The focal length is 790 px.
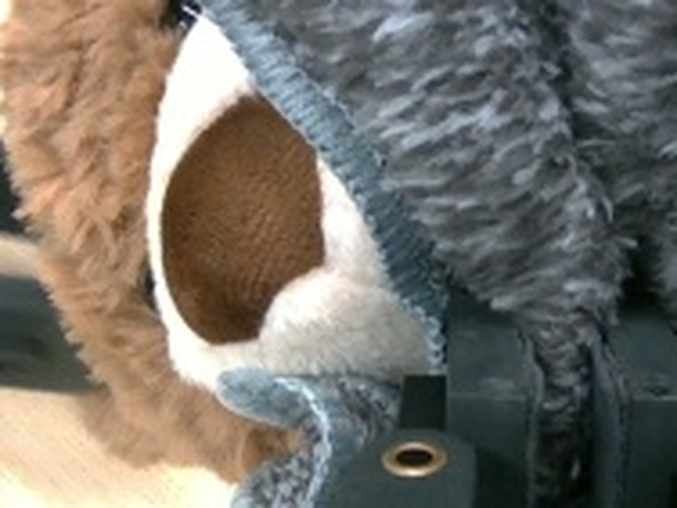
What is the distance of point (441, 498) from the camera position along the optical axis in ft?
0.22

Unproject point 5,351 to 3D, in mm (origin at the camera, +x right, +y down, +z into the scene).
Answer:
(-64, 19, 167)

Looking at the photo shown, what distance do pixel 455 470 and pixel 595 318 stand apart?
0.100 feet

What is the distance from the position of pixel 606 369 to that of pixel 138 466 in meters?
0.14

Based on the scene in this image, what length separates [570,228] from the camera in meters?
0.09

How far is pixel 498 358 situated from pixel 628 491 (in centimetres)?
2.0

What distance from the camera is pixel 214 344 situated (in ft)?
0.41

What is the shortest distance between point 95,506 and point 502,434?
0.452 ft

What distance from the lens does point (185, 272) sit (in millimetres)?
140

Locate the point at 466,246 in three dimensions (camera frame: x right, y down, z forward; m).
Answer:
(0.015, -0.001, 0.089)

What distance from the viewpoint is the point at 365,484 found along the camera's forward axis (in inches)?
2.73

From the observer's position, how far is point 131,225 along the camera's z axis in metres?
0.16

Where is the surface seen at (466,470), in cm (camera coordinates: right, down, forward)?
(1.2, 2.0, 7.0)

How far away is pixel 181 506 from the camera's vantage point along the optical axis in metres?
0.18

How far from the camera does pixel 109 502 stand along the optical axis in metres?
0.19

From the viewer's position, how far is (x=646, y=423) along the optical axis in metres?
0.07
